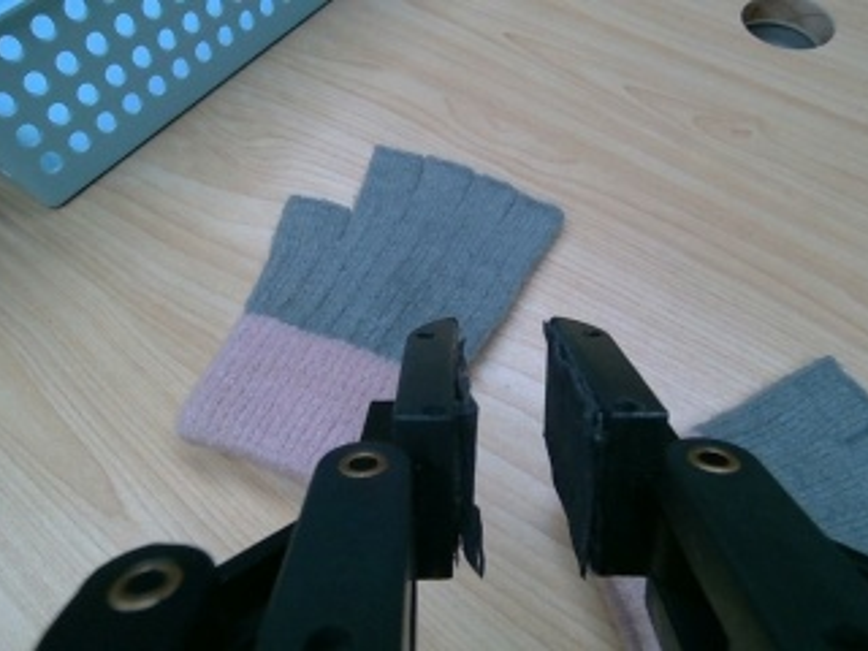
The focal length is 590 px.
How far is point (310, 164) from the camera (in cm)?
28.5
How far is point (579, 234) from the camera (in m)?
0.259
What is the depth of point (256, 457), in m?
0.207
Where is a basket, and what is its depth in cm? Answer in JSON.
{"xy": [50, 80], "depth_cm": 23.8}
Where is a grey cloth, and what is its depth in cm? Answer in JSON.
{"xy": [429, 256], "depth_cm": 24.5}
